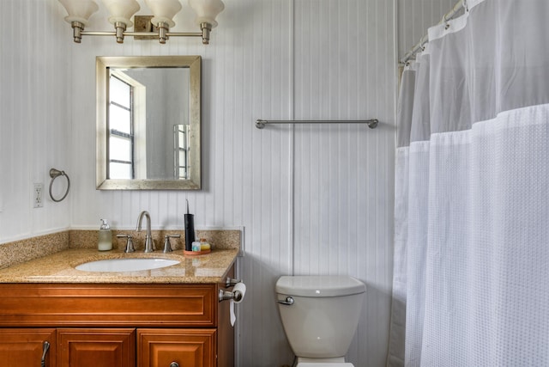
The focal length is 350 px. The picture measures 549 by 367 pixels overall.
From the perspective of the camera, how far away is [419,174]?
1470 millimetres

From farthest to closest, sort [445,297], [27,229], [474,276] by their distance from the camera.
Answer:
[27,229] → [445,297] → [474,276]

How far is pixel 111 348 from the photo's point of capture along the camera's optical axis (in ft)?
4.10

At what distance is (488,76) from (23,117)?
179 cm

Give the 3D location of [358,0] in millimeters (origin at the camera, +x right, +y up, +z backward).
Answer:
(447, 976, -1867)

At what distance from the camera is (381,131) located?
1851mm

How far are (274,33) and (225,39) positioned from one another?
27 centimetres

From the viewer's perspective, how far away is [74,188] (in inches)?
72.7

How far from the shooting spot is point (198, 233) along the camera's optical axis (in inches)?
72.0

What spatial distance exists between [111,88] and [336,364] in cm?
174

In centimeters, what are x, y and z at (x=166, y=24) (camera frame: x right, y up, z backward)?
(-53, 77, -171)

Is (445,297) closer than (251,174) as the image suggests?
Yes

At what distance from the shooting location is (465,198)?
3.85ft

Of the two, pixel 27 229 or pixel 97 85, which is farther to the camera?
pixel 97 85

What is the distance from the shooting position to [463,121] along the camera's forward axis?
3.91 ft

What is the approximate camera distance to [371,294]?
1841mm

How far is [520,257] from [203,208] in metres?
1.39

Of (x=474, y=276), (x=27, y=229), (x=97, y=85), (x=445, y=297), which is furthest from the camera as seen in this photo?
(x=97, y=85)

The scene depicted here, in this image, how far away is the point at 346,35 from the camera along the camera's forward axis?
6.10 ft

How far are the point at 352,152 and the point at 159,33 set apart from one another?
1.14 meters

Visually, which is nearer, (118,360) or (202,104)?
(118,360)

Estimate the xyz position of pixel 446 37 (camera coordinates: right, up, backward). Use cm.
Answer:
(63, 53, -127)

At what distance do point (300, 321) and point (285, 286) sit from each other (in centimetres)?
17
